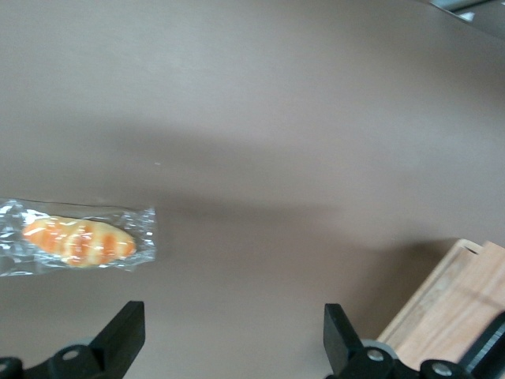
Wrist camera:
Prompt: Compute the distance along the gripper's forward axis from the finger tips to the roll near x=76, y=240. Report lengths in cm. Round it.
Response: 23 centimeters

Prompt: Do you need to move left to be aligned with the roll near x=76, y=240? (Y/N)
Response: Y

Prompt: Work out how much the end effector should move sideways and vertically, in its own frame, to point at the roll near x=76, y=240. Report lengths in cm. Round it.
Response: left by 22 centimeters / down by 5 centimeters

